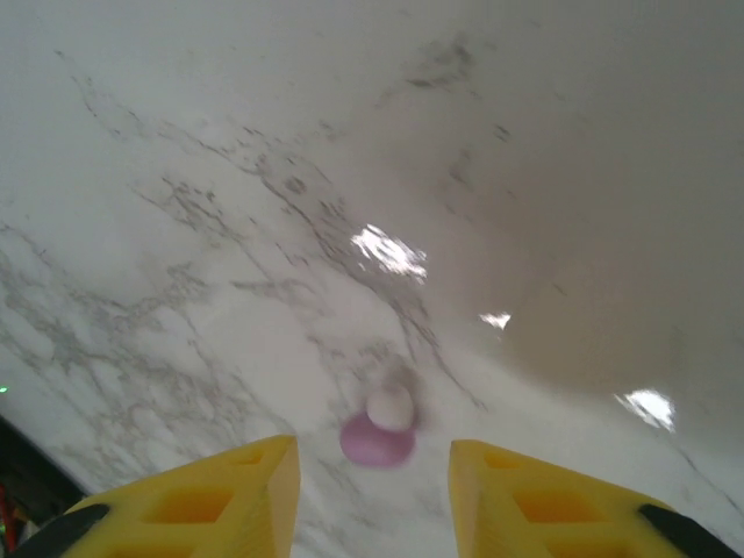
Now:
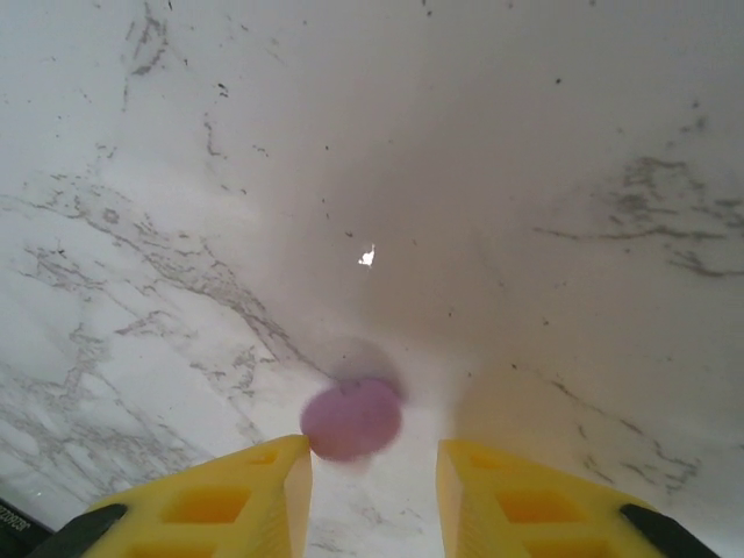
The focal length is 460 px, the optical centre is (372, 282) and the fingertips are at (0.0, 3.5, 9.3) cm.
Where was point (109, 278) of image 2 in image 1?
[256, 236]
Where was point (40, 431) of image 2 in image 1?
[66, 339]
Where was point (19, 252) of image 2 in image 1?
[152, 178]
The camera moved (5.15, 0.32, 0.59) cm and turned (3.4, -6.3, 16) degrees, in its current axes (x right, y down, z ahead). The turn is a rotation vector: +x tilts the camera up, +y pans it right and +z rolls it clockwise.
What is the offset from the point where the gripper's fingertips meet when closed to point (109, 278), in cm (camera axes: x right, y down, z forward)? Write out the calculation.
Same point in image 1: (256, 236)
Lens distortion: small
Corrected for the turn = (256, 236) rotated by (-3.4, 6.3, -16) degrees = (304, 290)
Disparity in x = 304 − 109 = 195 px
Pixels from centre = 304 − 372 = -68 px
Depth = (focal length × move right − pixels from centre × move ahead) / disparity = (460 × 5.15 − (-68) × 0.59) / 195 = (2369 − (-40.12)) / 195 = 2409.12 / 195 = 12.4 cm
Right of the camera = (x − centre x) × depth / focal length = (109 − 372) × 12.4 / 460 = -7.1 cm
Down from the camera = (y − centre y) × depth / focal length = (278 − 282) × 12.4 / 460 = -0.1 cm
Offset = (right, down, depth) − fingertips = (-7.1, -0.1, 12.4) − (0.0, 3.5, 9.3) = (-7.1, -3.6, 3.1) cm
Between the fingers? no
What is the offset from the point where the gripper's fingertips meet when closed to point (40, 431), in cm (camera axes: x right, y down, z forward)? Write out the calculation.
Same point in image 1: (66, 339)
Lens distortion: small
Corrected for the turn = (66, 339) rotated by (-3.4, 6.3, -16) degrees = (159, 434)
Disparity in x = 159 − 40 = 119 px
Pixels from centre = 159 − 372 = -213 px
Depth = (focal length × move right − pixels from centre × move ahead) / disparity = (460 × 5.15 − (-213) × 0.59) / 119 = (2369 − (-125.67)) / 119 = 2494.67 / 119 = 21.0 cm
Right of the camera ≈ -15.3 cm
Down from the camera ≈ 6.9 cm
Offset = (right, down, depth) − fingertips = (-15.3, 6.9, 21.0) − (0.0, 3.5, 9.3) = (-15.3, 3.4, 11.7) cm
Between the fingers? no
